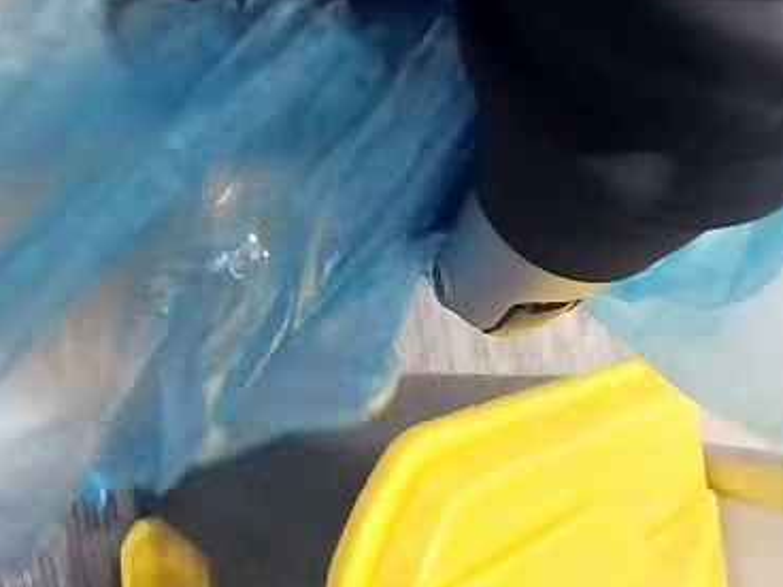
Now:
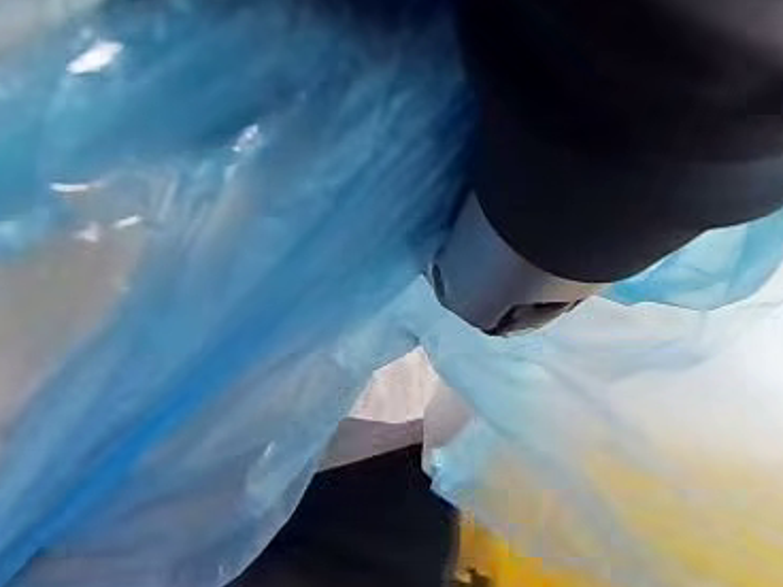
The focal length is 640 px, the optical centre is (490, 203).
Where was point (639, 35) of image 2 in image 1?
on the gripper
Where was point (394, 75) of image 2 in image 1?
moved
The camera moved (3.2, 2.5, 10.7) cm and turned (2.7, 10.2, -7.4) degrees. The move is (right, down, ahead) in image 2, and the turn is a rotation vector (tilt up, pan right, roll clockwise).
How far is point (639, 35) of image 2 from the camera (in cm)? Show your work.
Match in image 1: it moves with the camera, so can't triangulate
Depth by eye ≈ 5.2 cm
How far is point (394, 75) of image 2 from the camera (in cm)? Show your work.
Match in image 1: it moved, so can't triangulate
Depth by eye ≈ 9.6 cm
